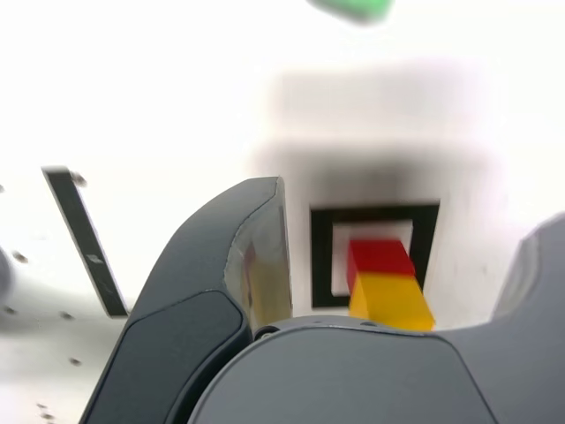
The z-distance from the camera to point 184,210 is 26.1 cm.
Measured point to point, point 194,191 and point 204,113 are 5.8 cm apart.
Of point 521,158 and point 290,18, the one with the larger depth is point 521,158.
Between point 194,191 and point 154,34, the one that comes first in depth is point 154,34.
